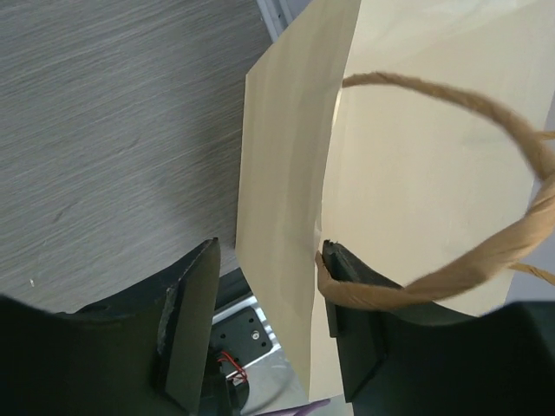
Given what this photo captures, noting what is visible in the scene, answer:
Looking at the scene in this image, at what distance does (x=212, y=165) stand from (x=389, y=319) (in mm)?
357

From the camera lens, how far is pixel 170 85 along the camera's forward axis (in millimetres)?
373

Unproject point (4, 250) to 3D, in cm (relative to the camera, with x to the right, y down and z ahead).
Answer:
(-28.8, 4.5, 35.3)

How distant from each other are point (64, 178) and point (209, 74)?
19.3 centimetres

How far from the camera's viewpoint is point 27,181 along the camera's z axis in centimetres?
34.8

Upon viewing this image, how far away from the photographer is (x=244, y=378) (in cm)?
45.2

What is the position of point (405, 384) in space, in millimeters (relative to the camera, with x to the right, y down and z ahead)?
(24, 33, 63)

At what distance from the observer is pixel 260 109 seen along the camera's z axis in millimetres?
318

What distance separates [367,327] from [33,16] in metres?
0.418

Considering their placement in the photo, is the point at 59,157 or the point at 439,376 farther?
the point at 59,157

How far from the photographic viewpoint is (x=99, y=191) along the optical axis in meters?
0.370

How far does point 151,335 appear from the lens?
6.5 cm

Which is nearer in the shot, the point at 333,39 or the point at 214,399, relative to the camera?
the point at 333,39

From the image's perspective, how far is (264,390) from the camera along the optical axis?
18.36 inches

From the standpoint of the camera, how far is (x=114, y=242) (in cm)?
38.2

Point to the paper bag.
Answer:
[416,172]

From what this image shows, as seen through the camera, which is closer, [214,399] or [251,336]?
[214,399]

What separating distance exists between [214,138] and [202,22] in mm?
126
